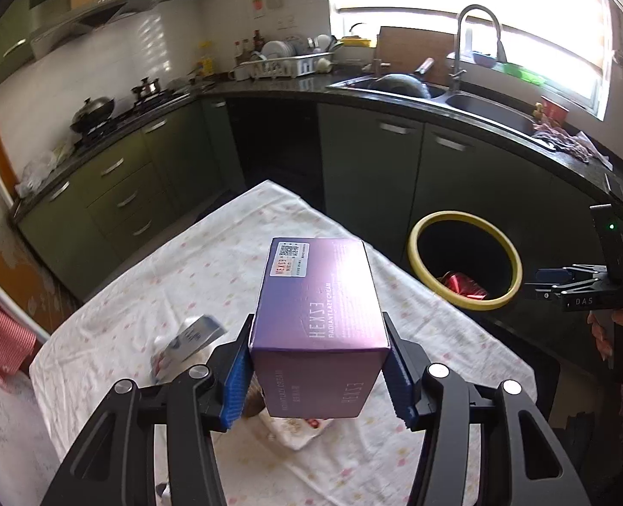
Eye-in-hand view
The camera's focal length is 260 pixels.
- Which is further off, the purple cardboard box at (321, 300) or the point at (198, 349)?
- The point at (198, 349)
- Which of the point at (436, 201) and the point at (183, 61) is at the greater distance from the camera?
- The point at (183, 61)
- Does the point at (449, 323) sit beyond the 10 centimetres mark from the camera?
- Yes
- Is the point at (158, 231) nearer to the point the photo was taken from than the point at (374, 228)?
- No
